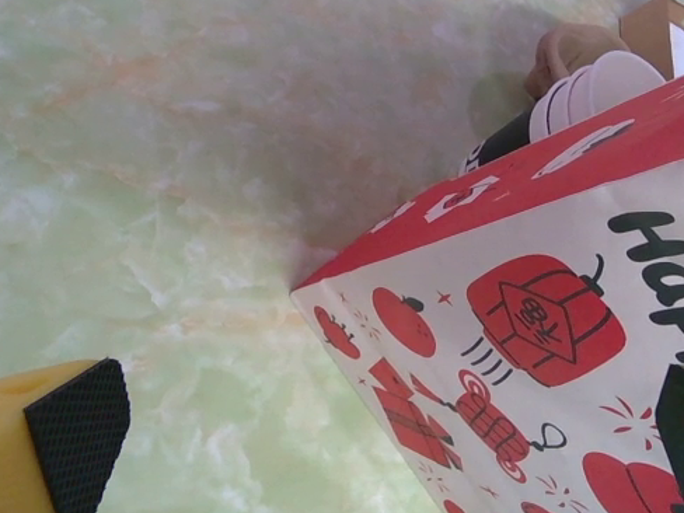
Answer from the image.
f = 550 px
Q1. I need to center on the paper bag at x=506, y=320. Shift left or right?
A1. right

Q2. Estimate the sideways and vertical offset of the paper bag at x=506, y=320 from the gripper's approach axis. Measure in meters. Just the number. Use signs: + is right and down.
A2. [0.041, 0.065]

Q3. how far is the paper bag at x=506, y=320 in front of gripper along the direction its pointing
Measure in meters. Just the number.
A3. 0.078

